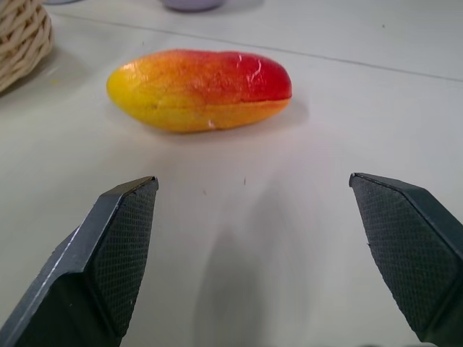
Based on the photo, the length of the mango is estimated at 11.7 centimeters.
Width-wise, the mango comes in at 4.9 centimeters.
